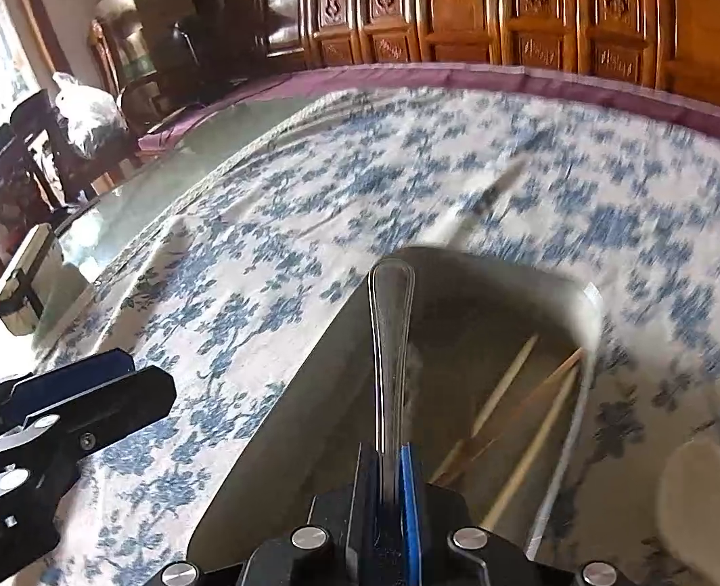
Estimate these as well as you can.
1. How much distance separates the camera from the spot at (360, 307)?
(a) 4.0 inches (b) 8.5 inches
(b) 8.5 inches
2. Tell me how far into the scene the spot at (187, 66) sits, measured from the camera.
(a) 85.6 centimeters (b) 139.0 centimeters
(b) 139.0 centimeters
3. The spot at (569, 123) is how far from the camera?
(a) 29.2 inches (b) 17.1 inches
(b) 17.1 inches
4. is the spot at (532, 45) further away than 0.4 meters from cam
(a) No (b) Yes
(b) Yes
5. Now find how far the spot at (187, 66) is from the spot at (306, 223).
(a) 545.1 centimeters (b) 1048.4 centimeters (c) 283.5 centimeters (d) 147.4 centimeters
(d) 147.4 centimeters
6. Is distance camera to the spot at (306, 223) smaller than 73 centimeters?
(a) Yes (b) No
(a) Yes
